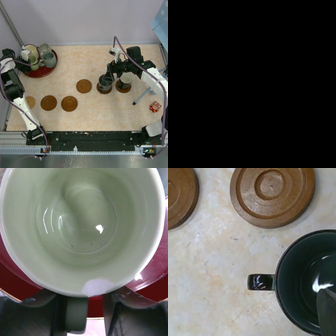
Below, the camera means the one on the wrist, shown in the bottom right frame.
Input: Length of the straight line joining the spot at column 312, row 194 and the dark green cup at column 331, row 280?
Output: The distance is about 4 inches.
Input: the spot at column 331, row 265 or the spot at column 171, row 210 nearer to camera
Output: Closer: the spot at column 331, row 265
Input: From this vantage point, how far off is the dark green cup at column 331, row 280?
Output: 12 inches, roughly.
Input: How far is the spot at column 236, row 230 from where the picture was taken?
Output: Around 15 inches.
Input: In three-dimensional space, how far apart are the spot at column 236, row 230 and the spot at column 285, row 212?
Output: About 3 inches apart.
